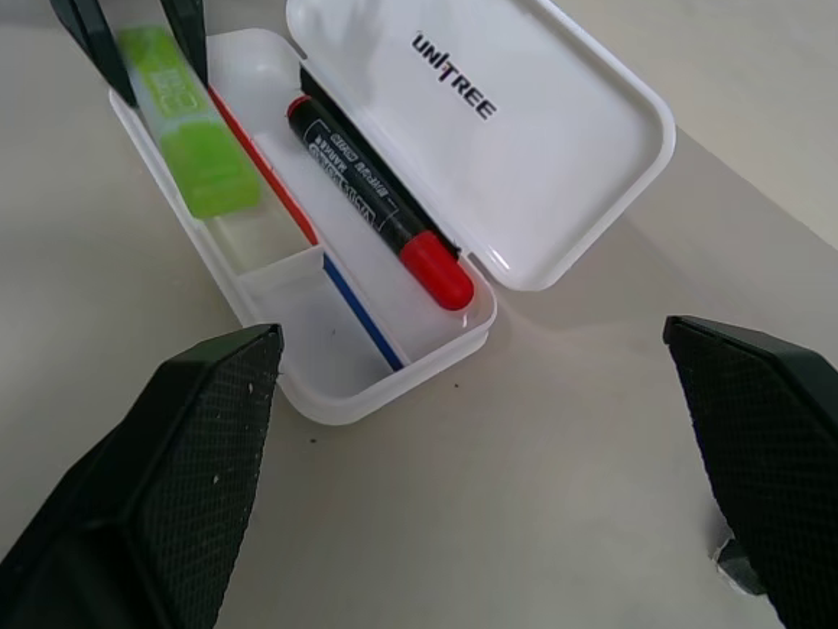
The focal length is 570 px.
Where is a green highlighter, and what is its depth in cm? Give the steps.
Position in the image: (213, 171)
Edges: (153, 135), (213, 105)
Span in pixels = √((213 - 153)² + (135 - 105)²) = 67 px
Actual span ≈ 2.6 cm
Distance from the camera = focal length · actual span / span in pixels = 570 · 2.6 / 67 = 22.1 cm
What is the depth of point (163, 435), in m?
0.062
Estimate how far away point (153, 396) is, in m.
0.069
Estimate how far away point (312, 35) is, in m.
0.279
